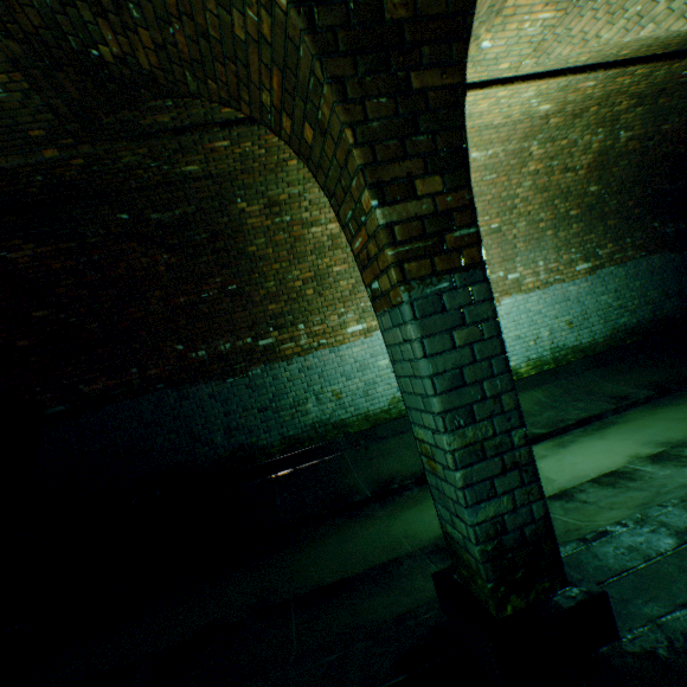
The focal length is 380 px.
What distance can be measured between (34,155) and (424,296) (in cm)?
416

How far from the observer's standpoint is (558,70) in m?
4.95

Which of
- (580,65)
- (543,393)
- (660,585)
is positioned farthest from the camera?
(543,393)

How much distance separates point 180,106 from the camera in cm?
347

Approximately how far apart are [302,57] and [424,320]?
4.26ft

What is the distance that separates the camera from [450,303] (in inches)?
72.7

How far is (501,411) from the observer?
6.13 feet

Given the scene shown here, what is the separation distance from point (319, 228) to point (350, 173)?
452cm

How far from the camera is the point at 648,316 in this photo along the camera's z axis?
8.23 metres

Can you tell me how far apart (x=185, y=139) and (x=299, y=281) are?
9.60 feet

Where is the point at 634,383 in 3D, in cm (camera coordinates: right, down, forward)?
(526, 73, 697)

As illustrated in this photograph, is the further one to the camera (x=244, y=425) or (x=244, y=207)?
(x=244, y=425)

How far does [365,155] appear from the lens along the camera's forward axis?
5.77ft

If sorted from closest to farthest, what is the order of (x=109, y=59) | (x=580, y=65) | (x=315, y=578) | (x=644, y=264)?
(x=109, y=59)
(x=315, y=578)
(x=580, y=65)
(x=644, y=264)

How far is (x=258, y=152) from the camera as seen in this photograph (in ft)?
15.1

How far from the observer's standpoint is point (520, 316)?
762 cm

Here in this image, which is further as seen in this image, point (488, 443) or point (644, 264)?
point (644, 264)

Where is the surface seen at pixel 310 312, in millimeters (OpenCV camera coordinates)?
(-582, -547, 6710)

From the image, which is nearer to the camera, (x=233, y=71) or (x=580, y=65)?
(x=233, y=71)

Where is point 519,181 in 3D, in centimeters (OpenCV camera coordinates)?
(318, -292, 702)

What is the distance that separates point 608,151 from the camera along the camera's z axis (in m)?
7.25

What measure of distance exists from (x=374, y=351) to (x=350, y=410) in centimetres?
117

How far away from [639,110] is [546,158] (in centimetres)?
164
